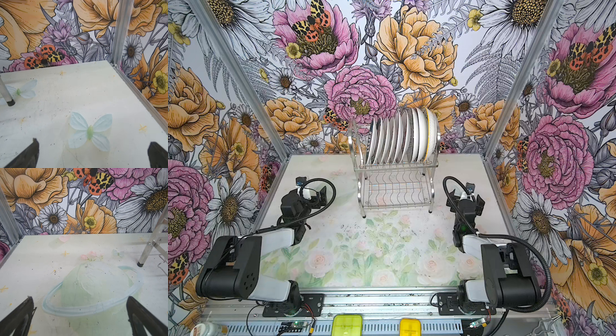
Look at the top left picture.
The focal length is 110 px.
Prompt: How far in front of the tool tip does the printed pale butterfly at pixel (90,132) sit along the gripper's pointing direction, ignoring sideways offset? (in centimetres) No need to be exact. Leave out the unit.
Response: 12

